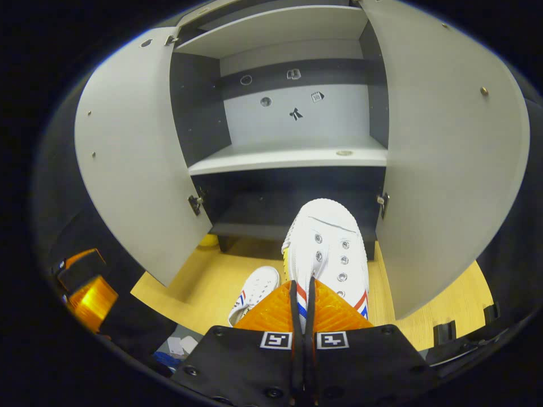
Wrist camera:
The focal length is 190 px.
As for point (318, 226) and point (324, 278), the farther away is point (318, 226).
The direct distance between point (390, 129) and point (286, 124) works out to 38.5 cm.
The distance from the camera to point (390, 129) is 22.9 cm.
